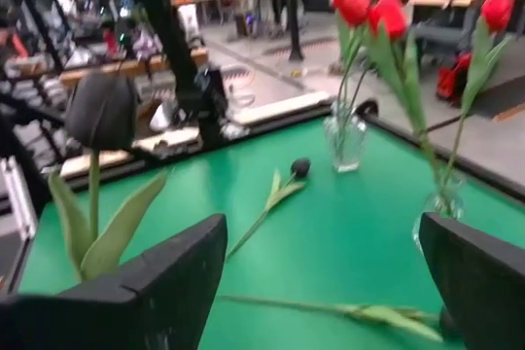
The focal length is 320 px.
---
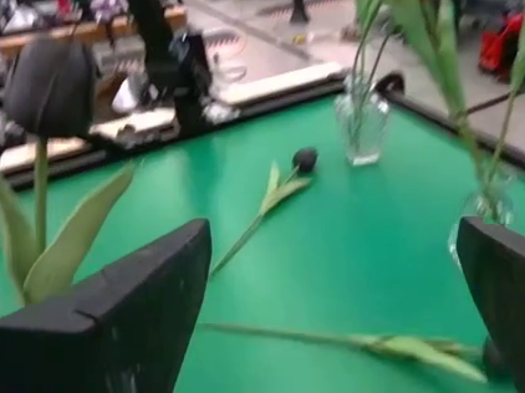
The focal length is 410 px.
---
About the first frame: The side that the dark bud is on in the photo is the left.
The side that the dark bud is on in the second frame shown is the left.
